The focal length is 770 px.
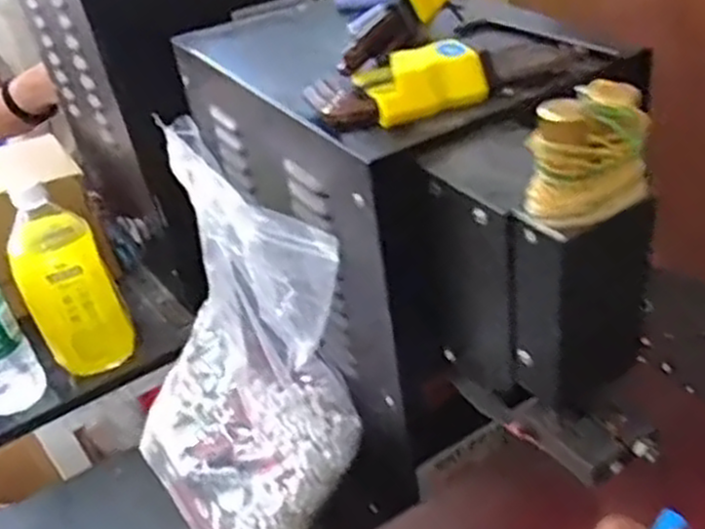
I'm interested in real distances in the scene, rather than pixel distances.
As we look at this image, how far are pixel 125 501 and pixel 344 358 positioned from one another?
0.380 metres

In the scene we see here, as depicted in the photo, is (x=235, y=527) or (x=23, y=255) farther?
(x=23, y=255)

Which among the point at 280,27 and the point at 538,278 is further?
the point at 280,27

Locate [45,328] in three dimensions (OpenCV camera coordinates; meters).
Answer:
(-0.311, 0.066, 0.818)

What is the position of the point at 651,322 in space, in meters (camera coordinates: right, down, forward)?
(0.337, 0.065, 0.838)

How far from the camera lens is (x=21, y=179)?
0.800 m

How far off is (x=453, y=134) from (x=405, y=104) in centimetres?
3.4

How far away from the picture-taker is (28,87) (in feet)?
4.224

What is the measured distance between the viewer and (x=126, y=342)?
851mm

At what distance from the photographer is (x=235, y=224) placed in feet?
1.856

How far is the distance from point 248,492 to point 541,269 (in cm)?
32.1

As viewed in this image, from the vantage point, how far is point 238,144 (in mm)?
603

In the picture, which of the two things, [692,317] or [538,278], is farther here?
[692,317]

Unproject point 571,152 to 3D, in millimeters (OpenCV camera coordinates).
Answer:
(101, -51, 348)

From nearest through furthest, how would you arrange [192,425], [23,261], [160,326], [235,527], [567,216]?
[567,216] → [235,527] → [192,425] → [23,261] → [160,326]

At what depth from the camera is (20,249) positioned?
78.3 cm

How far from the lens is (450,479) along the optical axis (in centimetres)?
56.5

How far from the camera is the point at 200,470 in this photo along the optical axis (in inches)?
24.77

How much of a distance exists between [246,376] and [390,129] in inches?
10.56

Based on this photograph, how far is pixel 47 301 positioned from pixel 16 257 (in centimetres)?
5.2

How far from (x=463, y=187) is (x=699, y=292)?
1.834ft

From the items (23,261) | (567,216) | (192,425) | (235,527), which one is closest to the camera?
(567,216)

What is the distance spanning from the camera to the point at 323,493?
0.595 m
